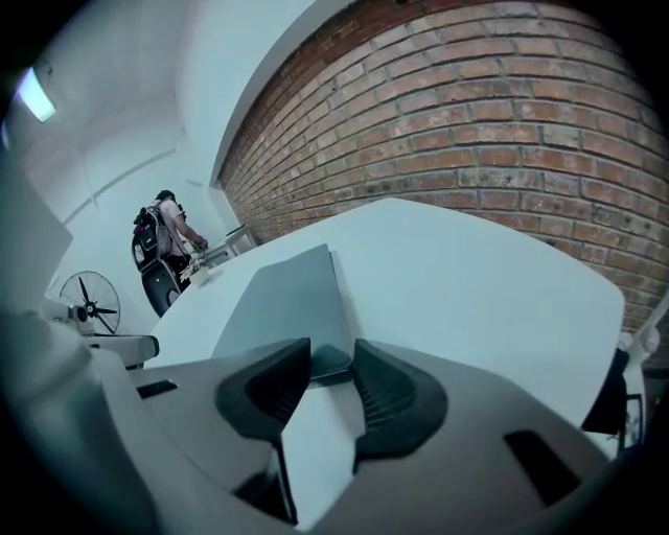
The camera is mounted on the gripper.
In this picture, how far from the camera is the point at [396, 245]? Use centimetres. The depth is 22.9cm.
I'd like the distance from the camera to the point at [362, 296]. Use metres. It's roughly 0.162m from the lens.
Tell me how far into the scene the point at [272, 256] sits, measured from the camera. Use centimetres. It's 37.6cm away.
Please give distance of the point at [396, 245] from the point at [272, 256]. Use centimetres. About 29.0cm, straight-line.
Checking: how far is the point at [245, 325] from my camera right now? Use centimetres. Close to 15.6cm.
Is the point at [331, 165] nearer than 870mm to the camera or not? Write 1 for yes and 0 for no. 1
